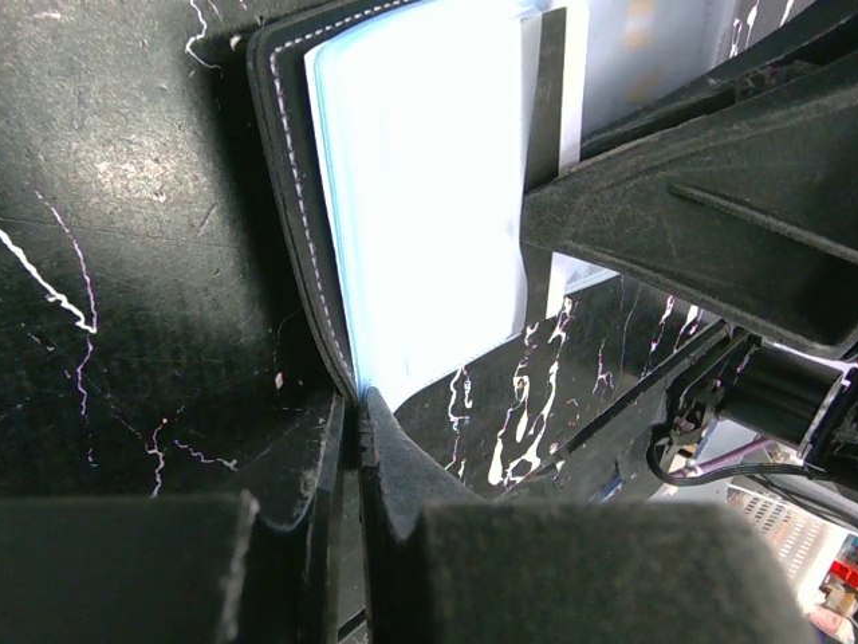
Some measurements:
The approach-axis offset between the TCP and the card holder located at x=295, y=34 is 14 mm.
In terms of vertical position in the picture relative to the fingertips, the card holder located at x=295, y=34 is further up.
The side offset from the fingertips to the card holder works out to 8 mm to the left.
